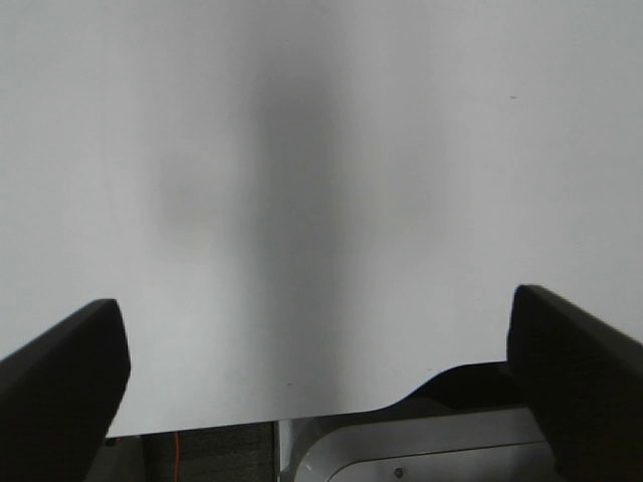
How far back from the lens is the point at column 333, row 368? Reply in plain English.
Approximately 29.2 cm.
Please tell me the depth of the point at column 141, row 412 as seen from the camera. Reply in plain English.
I'd say 27.6 cm.
Checking: how far is the point at column 615, row 156 from the point at column 259, row 395? Reply in plain English.
Approximately 25.6 cm.
5 cm: is the point at column 112, row 313 farther than that from the camera?
Yep
Need depth of the point at column 71, row 173 from the camera. Reply in plain English.
Close to 25.1 cm.
Check if the point at column 637, row 420 is closer to camera than the point at column 259, row 395.
Yep
